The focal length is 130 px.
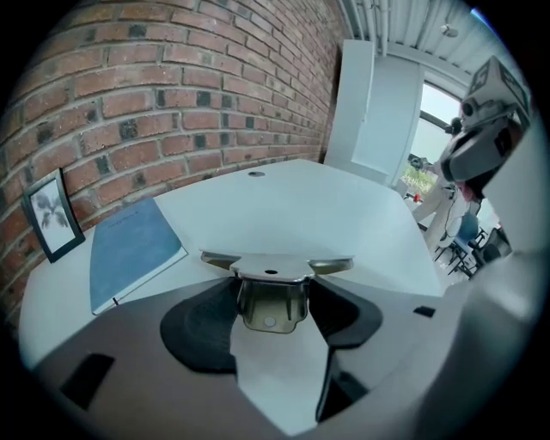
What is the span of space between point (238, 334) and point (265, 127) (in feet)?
2.00

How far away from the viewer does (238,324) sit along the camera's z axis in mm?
106

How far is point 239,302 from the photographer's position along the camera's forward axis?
0.278ft

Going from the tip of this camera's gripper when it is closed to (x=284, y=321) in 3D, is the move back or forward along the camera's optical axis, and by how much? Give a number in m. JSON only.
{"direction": "back", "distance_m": 0.032}

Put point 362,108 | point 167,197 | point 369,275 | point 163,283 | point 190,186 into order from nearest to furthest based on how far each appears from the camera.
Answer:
point 163,283
point 369,275
point 167,197
point 190,186
point 362,108

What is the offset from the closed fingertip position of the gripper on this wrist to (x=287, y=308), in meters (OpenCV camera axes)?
(0.001, 0.010, -0.031)

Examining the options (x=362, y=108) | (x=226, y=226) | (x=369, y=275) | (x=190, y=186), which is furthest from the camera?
(x=362, y=108)

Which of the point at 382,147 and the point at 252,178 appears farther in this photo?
the point at 382,147

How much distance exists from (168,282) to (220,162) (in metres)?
0.38

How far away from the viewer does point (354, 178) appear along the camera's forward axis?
0.56 metres

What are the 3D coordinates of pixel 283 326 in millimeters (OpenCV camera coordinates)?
(7, 80, 77)

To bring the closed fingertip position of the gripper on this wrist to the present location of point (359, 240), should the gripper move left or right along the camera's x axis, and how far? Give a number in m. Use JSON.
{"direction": "right", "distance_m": 0.143}

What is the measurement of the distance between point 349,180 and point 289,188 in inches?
13.86

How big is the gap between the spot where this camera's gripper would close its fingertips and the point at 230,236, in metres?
0.11

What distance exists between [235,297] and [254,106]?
0.55 meters

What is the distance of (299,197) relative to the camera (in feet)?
1.03

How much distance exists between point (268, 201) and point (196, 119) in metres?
0.29

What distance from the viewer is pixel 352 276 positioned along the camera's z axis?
14.3 cm

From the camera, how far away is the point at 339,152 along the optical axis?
1.03 metres

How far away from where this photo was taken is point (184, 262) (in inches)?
5.33

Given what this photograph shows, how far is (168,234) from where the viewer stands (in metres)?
0.15

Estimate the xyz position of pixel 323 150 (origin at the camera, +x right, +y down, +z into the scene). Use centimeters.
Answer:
(52.1, -70.1, 123.1)

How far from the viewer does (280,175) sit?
442mm

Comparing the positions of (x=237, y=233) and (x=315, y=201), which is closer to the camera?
(x=237, y=233)

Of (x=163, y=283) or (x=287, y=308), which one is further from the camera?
(x=163, y=283)

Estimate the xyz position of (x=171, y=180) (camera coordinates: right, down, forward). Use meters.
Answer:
(-0.269, -0.098, 0.281)

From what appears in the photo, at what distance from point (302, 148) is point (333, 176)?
425 millimetres
